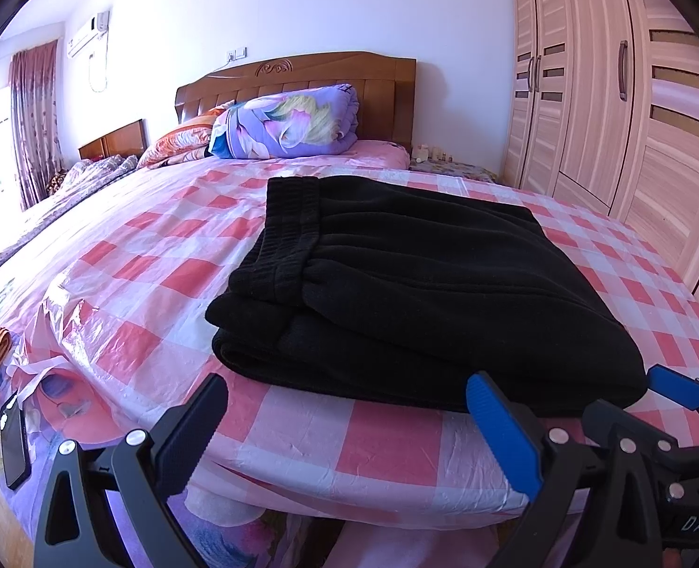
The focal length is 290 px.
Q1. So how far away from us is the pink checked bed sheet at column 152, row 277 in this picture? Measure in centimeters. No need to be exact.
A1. 28cm

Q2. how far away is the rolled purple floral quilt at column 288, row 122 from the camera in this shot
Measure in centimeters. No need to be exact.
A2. 113cm

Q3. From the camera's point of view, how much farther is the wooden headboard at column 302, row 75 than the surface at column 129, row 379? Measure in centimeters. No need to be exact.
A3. 130cm

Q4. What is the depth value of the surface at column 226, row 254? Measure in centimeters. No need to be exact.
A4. 32cm

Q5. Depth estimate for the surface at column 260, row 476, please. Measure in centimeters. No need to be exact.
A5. 14cm

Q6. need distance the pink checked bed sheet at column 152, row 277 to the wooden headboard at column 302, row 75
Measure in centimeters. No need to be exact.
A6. 178cm

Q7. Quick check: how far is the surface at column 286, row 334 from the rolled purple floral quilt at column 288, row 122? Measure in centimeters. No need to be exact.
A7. 126cm

